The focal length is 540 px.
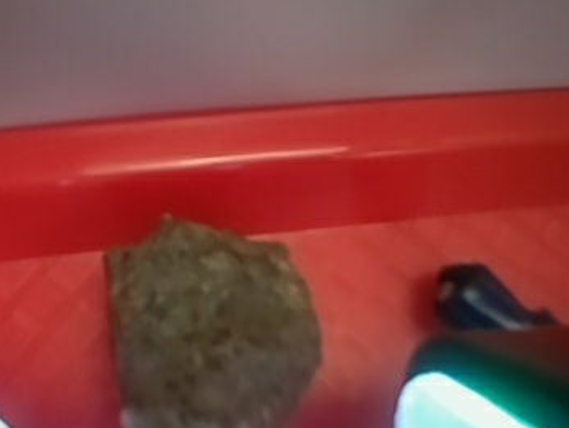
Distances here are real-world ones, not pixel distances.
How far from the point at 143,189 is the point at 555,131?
0.242 ft

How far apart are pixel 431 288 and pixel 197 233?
0.046 m

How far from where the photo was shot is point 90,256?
92 millimetres

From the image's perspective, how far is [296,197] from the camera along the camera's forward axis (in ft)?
0.312

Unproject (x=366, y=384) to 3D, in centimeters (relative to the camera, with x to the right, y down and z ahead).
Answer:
(1.4, 2.9, 9.3)

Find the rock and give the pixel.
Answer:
[208,347]

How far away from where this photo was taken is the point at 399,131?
0.096 m

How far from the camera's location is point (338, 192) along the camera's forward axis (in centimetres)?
9.7

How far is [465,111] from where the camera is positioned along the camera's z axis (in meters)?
0.099

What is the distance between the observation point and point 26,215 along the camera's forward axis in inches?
3.30

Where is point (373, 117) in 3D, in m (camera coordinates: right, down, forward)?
(0.015, -0.017, 0.095)

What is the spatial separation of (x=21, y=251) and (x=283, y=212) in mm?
46

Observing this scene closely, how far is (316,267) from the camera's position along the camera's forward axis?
0.099 m

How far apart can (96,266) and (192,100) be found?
0.033m

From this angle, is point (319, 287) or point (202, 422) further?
point (319, 287)

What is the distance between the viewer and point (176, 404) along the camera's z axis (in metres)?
0.074
